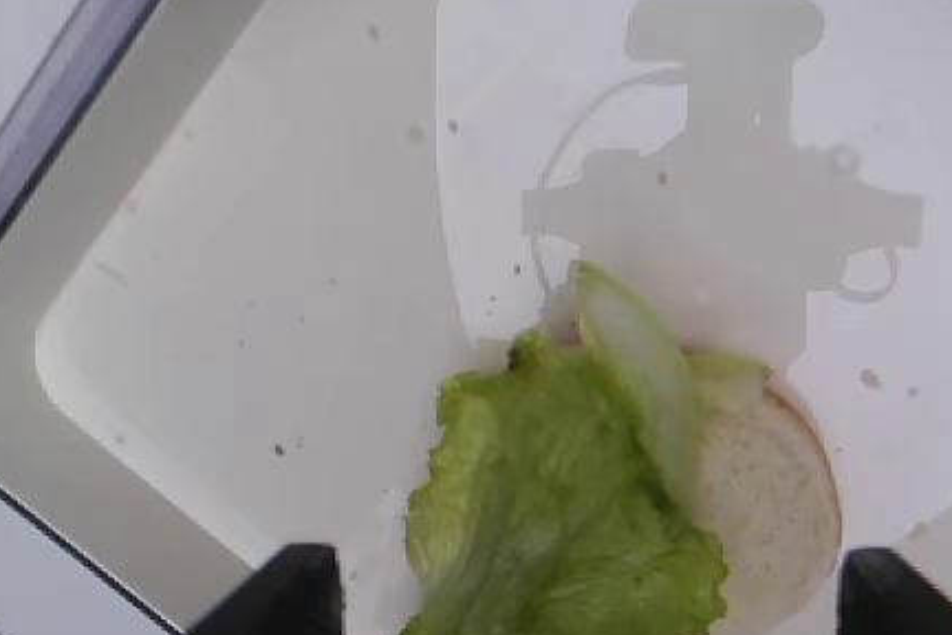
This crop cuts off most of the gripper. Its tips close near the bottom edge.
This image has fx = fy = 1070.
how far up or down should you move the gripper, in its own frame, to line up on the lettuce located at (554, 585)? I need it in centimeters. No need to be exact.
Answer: It's 6 cm down.
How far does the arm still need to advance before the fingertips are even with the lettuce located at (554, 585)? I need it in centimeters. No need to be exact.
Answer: Looks like 10 cm.
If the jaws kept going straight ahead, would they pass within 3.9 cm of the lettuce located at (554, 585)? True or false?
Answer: false
